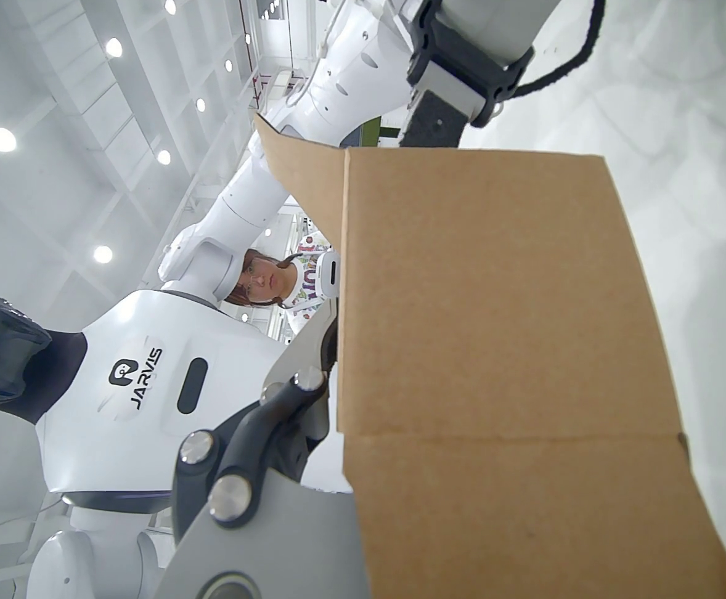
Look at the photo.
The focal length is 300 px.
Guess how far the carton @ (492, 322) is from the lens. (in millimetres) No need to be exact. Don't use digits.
Sixty-six millimetres
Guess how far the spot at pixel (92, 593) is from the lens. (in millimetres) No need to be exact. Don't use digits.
Two hundred sixty-six millimetres
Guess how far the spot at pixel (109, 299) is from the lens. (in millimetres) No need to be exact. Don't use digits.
Three thousand nine hundred thirty-five millimetres
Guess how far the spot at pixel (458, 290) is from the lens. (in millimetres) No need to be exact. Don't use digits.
Seventy millimetres
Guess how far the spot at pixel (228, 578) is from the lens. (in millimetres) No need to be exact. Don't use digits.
Forty-seven millimetres
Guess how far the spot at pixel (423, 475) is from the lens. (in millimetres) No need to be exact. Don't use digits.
Fifty-three millimetres
